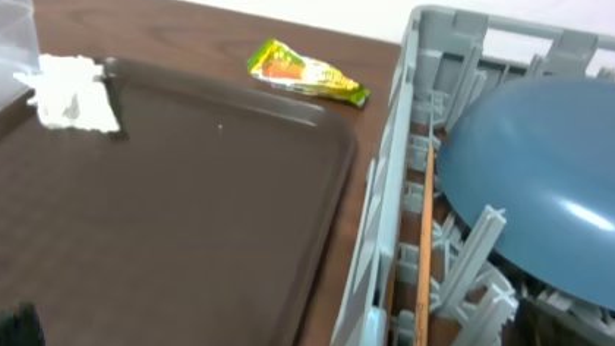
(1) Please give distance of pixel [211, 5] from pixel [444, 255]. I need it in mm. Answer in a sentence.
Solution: The direct distance between pixel [211, 5] and pixel [444, 255] works out to 481 mm.
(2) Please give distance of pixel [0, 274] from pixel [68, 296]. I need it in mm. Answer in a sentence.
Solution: The direct distance between pixel [0, 274] and pixel [68, 296] works out to 49 mm.
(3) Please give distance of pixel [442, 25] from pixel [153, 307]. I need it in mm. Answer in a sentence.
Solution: The direct distance between pixel [442, 25] and pixel [153, 307] works out to 360 mm.
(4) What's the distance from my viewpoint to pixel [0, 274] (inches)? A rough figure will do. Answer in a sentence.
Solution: In this image, the depth of pixel [0, 274] is roughly 11 in.
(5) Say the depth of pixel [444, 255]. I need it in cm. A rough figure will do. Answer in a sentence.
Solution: The range from the camera to pixel [444, 255] is 33 cm.
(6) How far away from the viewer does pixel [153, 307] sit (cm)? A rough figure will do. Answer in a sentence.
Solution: From the lens, pixel [153, 307] is about 29 cm away.
